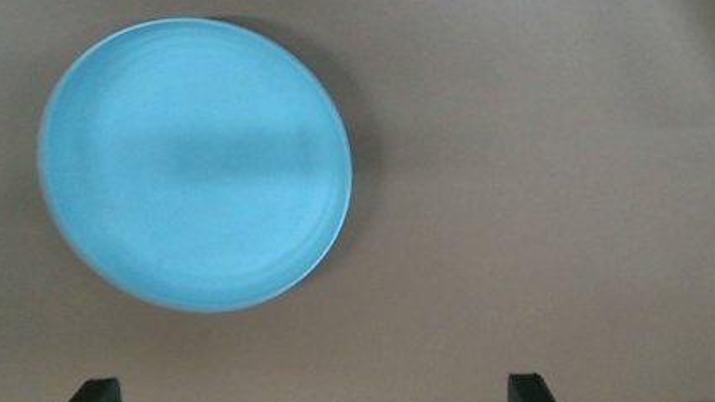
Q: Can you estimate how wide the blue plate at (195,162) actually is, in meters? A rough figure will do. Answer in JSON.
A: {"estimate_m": 0.21}
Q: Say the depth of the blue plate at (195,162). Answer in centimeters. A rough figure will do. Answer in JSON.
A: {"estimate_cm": 44}
